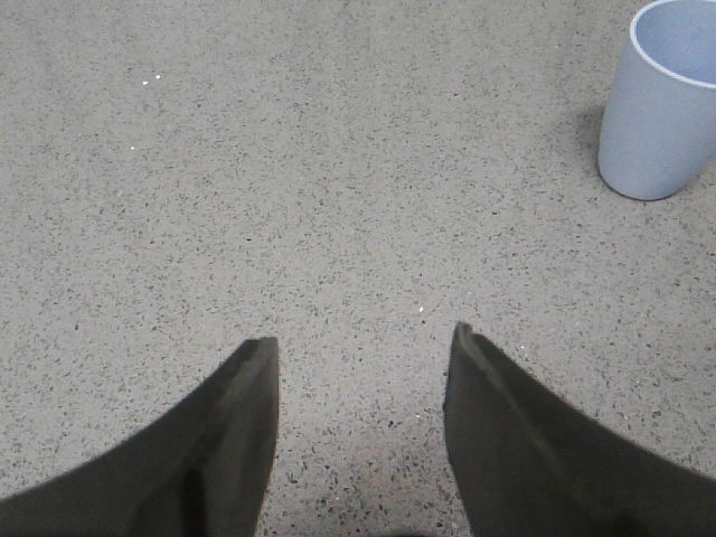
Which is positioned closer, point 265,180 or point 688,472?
point 688,472

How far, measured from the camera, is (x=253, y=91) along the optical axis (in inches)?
17.61

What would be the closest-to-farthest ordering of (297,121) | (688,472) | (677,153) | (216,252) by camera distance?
(688,472) < (677,153) < (216,252) < (297,121)

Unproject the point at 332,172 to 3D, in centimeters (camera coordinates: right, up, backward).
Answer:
(-1.9, 5.1, -39.3)

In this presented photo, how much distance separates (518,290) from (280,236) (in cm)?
15.6

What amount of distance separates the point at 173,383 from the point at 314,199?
14.9 centimetres

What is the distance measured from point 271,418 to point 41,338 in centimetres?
28.1

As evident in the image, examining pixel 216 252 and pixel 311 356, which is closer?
pixel 311 356

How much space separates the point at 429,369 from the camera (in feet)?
1.007

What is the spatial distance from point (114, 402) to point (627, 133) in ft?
1.085

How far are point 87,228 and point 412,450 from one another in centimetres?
26.0

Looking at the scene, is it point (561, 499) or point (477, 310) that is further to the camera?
point (477, 310)

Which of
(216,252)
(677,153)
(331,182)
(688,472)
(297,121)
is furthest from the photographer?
(297,121)

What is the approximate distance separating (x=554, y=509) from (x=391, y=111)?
14.92 inches

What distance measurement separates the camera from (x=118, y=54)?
48.5 cm

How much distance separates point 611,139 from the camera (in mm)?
341

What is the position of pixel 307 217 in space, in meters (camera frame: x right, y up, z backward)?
(-0.035, 0.018, -0.372)

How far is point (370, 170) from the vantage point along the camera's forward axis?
392 millimetres

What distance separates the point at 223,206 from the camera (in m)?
0.382

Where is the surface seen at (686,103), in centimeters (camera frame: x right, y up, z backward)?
(16.7, 7.1, -28.2)

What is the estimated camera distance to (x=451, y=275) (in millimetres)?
340

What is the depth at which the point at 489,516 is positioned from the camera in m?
0.093

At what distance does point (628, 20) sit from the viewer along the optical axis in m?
0.468
